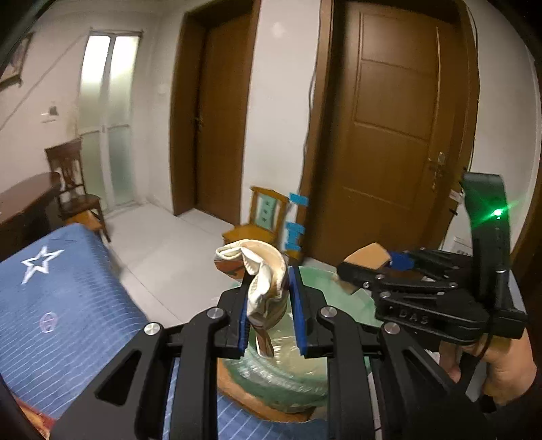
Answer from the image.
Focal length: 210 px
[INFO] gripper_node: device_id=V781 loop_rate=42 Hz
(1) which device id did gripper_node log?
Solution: The device id is V781.
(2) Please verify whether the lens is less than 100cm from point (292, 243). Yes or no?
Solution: no
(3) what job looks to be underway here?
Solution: putting crumpled items into a bin
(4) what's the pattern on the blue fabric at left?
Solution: white stars and small round motifs
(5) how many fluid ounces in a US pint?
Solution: A US pint is 16 US fluid ounces.
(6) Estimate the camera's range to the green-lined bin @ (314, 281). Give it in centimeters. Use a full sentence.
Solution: The z-distance from the camera to the green-lined bin @ (314, 281) is 38.2cm.
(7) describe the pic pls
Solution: Black gripper jaws hold a crumpled white and brown item over a green-lined bin beside a blue patterned cover, with a second black gripper at right and wooden doors and chairs behind.
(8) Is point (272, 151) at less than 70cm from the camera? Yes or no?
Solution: no
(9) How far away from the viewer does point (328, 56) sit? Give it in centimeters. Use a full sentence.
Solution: Judging by eye, point (328, 56) is 93.7cm from the camera.
